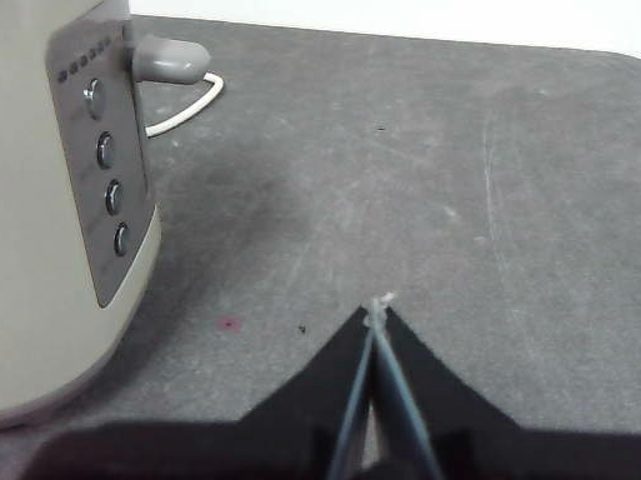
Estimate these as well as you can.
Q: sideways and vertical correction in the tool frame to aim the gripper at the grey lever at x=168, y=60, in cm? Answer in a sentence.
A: To line the gripper up with the grey lever at x=168, y=60 in its own frame, it should move 9.1 centimetres to the left and 4.4 centimetres up.
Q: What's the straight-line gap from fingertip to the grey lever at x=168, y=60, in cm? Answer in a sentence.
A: Right now, the grey lever at x=168, y=60 is 16.5 centimetres from the gripper tips.
